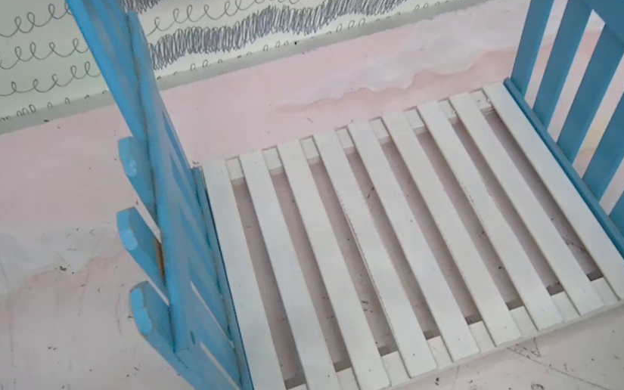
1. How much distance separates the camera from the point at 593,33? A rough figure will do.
approx. 515 mm
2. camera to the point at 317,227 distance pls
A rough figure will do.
approx. 372 mm
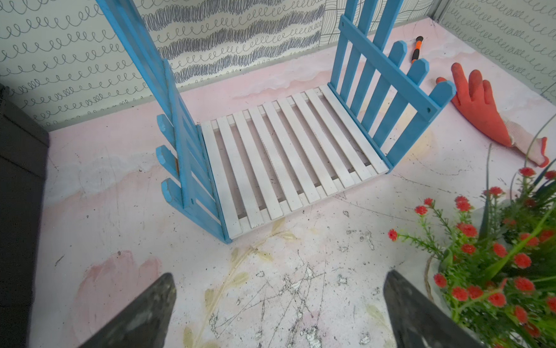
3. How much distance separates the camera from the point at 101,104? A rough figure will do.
approx. 447 mm
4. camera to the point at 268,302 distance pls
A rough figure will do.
approx. 280 mm
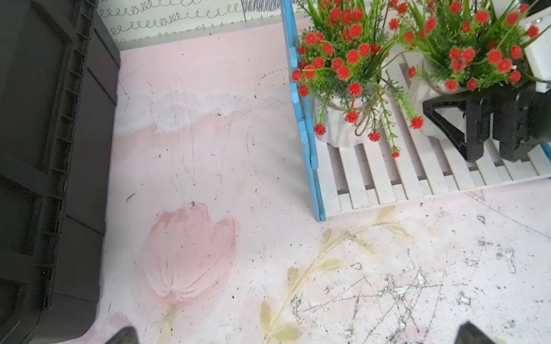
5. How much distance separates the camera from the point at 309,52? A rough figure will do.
approx. 265 mm
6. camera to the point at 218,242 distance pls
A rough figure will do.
approx. 374 mm
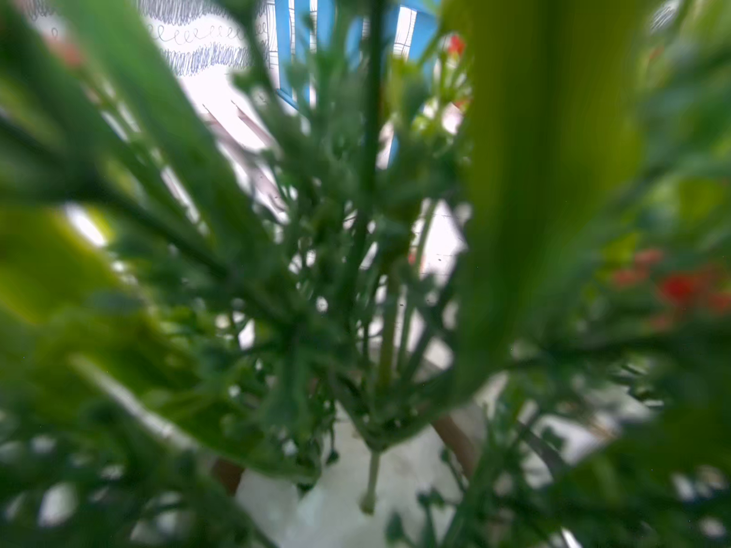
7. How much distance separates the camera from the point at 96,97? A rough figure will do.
approx. 57 mm
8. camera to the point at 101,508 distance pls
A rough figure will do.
approx. 62 mm
